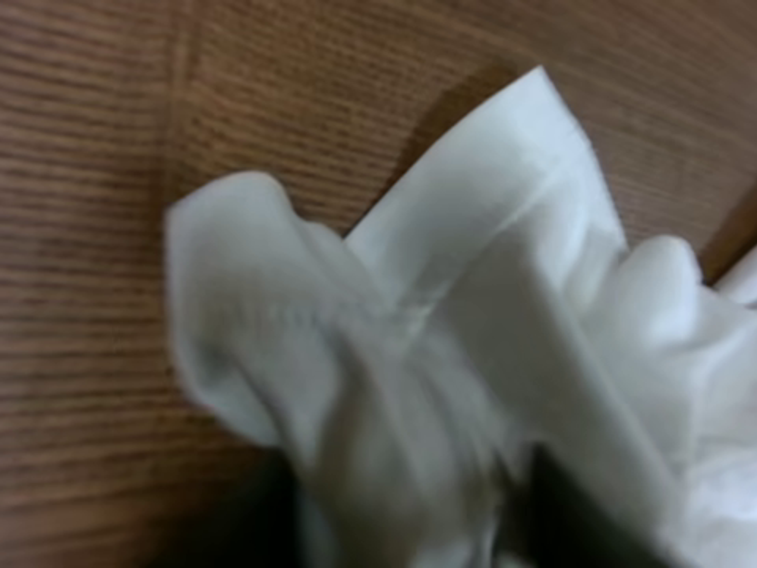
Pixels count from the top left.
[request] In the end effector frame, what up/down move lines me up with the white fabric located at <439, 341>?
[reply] You need 0.017 m up.
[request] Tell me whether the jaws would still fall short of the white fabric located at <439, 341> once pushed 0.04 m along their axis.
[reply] no
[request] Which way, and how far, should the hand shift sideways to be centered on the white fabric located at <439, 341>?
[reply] Close to 0.005 m to the right.
